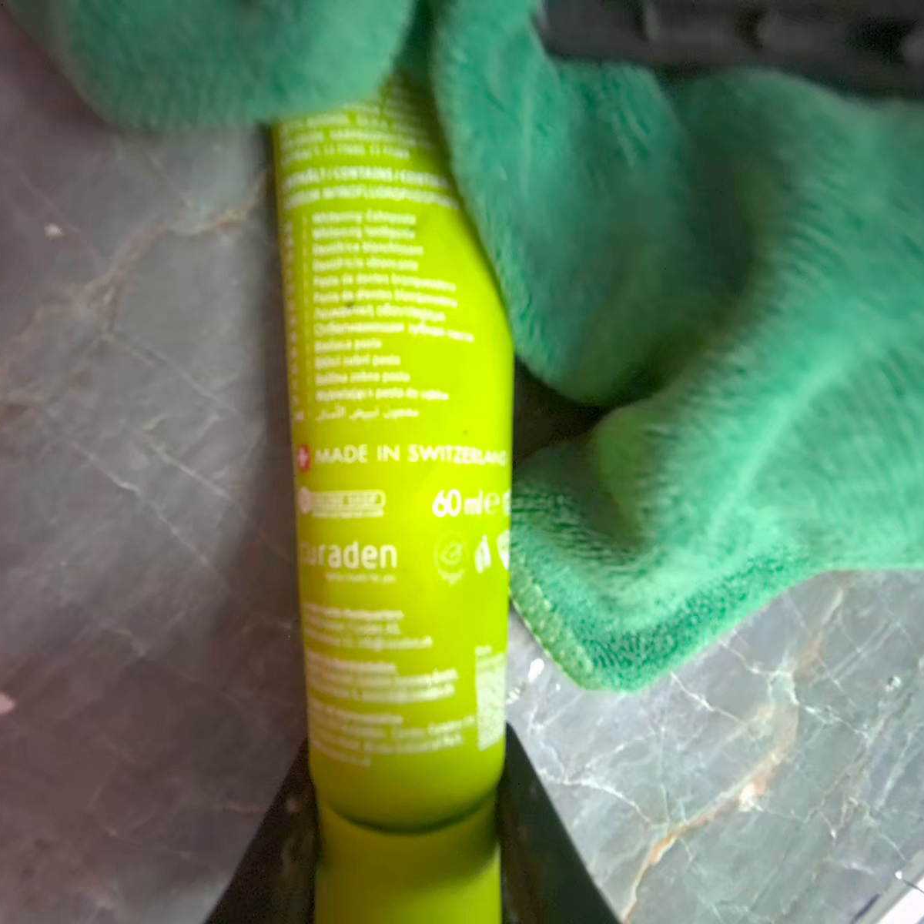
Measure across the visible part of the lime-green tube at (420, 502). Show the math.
Actual span ≈ 3.3 cm
Edge pixels: (296, 510), (509, 498)
Span in the image = √((509 − 296)² + (510 − 498)²) = 213 px
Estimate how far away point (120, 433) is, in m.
0.084
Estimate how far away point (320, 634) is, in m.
0.078
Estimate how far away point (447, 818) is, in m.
0.075
